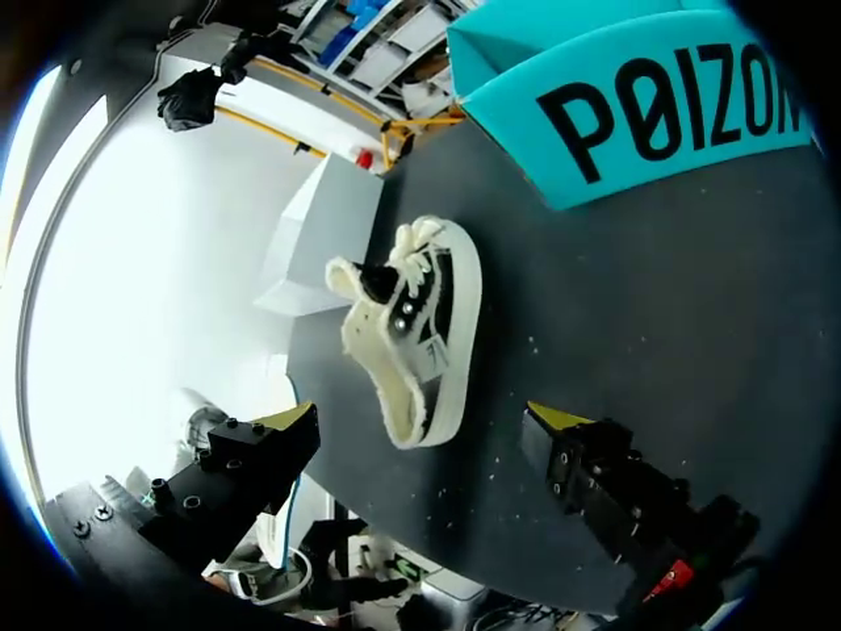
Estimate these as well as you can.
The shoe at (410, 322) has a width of fourteen centimetres.
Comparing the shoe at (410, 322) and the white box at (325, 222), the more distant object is the white box.
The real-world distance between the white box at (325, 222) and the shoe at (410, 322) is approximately thirty-three centimetres.
